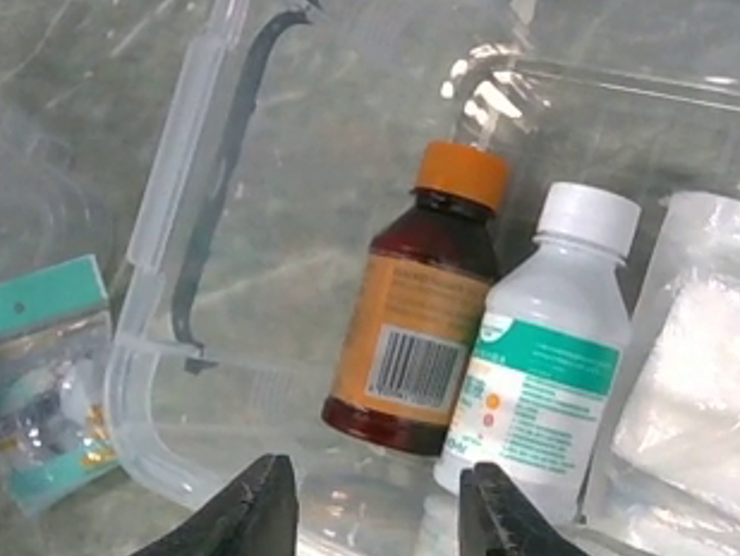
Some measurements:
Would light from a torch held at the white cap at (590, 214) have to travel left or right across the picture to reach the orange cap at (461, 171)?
Left
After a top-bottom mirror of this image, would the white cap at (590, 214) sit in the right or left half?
Right
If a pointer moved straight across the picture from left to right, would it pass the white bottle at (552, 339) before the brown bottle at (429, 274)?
No
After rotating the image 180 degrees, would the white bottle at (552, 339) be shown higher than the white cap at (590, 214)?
Yes
